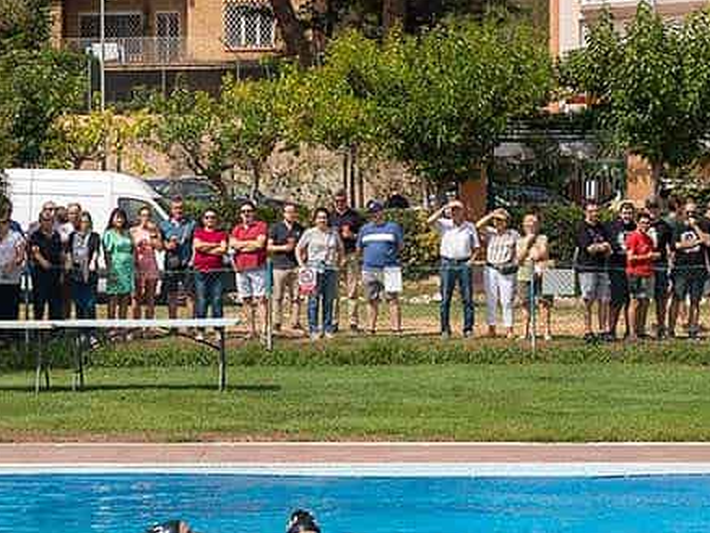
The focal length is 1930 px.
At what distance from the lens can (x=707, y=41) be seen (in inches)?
1461

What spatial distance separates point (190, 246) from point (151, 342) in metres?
2.10

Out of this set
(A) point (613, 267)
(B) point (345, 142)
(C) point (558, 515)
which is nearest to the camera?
(C) point (558, 515)

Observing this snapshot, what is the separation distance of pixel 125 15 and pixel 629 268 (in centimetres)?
4942

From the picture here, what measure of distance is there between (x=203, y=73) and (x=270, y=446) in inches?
2145

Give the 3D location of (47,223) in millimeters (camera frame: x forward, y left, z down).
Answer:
(24151, 3870, -544)

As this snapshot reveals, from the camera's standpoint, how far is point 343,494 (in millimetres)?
14714

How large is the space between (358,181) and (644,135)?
729 cm

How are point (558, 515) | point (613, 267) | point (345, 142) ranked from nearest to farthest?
point (558, 515)
point (613, 267)
point (345, 142)

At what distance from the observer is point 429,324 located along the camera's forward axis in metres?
26.2

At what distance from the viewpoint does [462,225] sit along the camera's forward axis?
82.2ft

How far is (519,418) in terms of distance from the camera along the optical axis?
18.0m

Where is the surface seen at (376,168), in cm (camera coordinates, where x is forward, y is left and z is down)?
(4288, -46, -217)

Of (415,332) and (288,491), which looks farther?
(415,332)

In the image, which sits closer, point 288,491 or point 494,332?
point 288,491

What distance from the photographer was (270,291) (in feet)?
77.5

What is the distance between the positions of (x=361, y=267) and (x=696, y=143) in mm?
13568

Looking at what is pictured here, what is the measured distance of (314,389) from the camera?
67.1 feet

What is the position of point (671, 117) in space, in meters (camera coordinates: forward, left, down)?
(36.89, -5.91, -2.79)

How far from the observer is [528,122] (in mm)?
39426

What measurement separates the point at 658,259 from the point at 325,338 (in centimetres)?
427

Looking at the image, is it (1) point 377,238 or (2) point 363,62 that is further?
(2) point 363,62

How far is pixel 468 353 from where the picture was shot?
23479 mm
